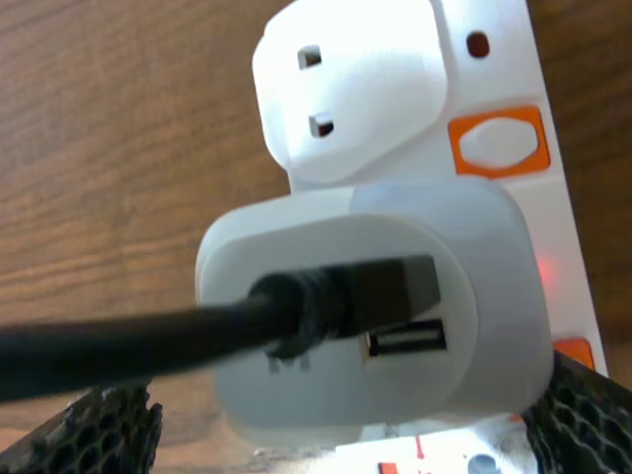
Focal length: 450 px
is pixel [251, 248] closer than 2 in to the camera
nope
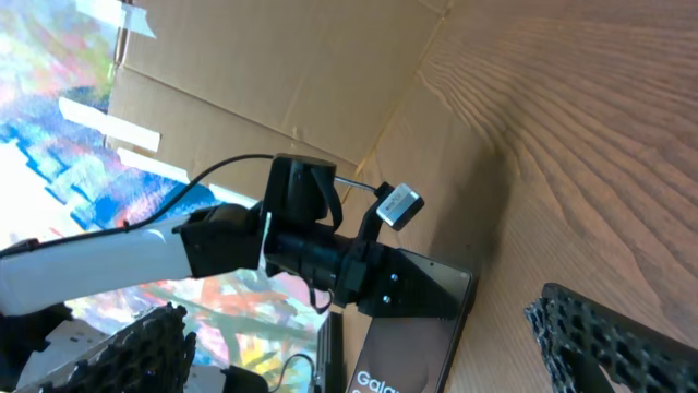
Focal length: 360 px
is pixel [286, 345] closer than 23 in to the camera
nope
